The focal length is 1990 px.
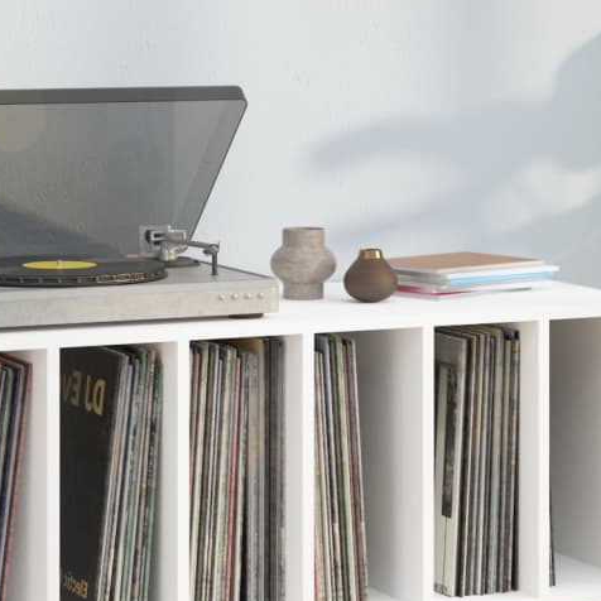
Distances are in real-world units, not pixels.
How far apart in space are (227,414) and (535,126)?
103cm

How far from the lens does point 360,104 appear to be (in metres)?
3.77

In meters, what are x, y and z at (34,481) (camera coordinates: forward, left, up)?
(3.11, 0.41, -0.28)

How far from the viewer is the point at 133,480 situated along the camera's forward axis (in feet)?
10.5

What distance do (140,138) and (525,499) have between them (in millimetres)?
904

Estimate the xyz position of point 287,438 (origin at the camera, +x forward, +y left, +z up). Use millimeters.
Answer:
(3283, 22, -227)

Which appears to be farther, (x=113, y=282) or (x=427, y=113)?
(x=427, y=113)

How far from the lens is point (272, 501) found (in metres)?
3.32

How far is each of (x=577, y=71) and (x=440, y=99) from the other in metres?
0.31

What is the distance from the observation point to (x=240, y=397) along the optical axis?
10.7ft

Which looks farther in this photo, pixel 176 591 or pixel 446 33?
pixel 446 33

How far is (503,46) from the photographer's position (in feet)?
12.7

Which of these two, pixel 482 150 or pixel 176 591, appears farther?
pixel 482 150

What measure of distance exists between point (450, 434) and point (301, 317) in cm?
38

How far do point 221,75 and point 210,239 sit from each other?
0.99ft

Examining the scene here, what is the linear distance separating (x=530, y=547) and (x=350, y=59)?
0.98m

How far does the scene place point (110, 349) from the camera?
10.6ft

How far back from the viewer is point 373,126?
12.4ft

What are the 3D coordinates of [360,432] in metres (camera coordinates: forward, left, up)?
(3.48, -0.10, -0.23)

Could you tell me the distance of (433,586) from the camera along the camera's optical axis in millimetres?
3438

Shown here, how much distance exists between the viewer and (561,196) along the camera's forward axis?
13.0 feet
